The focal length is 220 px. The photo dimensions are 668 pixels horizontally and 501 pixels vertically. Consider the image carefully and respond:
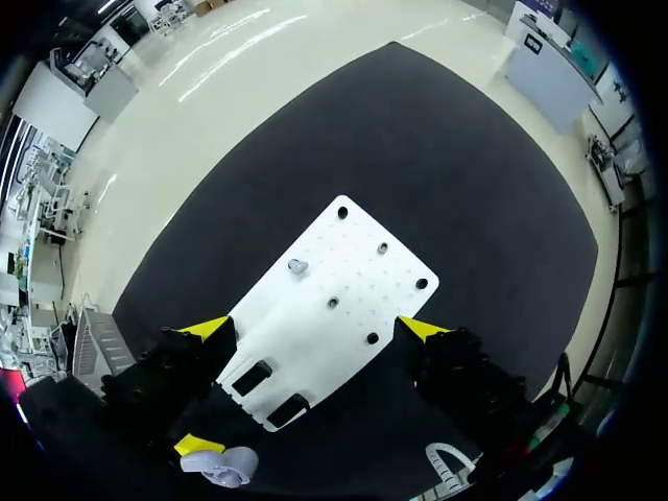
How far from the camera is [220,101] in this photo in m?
0.348

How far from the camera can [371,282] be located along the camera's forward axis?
236mm

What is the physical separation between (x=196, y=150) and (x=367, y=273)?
0.349 m

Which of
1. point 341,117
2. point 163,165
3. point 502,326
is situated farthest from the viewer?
point 163,165

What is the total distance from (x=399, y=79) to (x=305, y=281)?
0.365 m

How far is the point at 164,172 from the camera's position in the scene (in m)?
0.329

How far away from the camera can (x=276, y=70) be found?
0.348 metres

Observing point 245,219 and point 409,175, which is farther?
point 245,219

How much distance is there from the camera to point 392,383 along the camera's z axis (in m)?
0.210

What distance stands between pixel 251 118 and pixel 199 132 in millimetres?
112

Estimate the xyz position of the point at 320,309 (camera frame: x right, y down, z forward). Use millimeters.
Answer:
(-1, 73, 237)

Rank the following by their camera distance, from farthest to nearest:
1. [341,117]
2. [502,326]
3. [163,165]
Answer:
[163,165], [341,117], [502,326]

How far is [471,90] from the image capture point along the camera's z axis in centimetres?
26.6

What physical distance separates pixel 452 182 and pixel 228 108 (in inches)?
15.95

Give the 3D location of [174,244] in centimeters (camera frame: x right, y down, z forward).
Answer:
(-22.7, 0.1, 28.8)

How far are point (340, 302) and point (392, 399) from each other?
5.53 inches

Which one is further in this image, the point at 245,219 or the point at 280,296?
the point at 245,219

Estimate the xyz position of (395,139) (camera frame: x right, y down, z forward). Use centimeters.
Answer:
(10.1, -14.4, 26.8)

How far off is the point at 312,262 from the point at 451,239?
169mm

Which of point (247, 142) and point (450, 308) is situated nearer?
point (450, 308)

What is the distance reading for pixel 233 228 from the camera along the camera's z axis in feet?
0.908

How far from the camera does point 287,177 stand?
11.00 inches

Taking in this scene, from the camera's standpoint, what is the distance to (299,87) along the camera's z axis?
0.324 m
